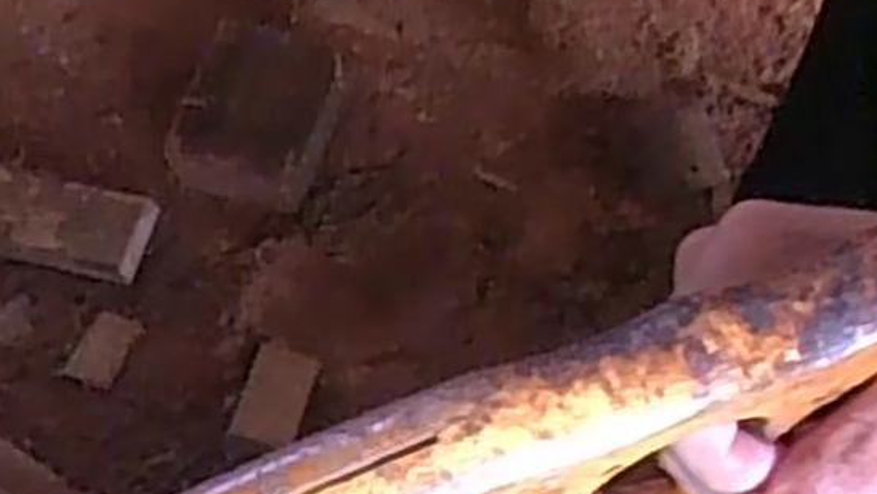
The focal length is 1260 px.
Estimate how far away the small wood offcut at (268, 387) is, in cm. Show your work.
Endpoints: (291, 348), (257, 446)
True size ~ 6.3 cm
Apparent size = sqrt((291 - 257)**2 + (446 - 348)**2) = 104 px
Distance from the camera = focal length * true size / apparent size = 1260 * 6.3 / 104 = 76.3 cm
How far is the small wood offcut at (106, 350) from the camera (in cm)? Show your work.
Endpoints: (123, 315), (82, 383)
True size ~ 5.0 cm
Apparent size = sqrt((123 - 82)**2 + (383 - 315)**2) = 79 px
Distance from the camera = focal length * true size / apparent size = 1260 * 5.0 / 79 = 79.7 cm
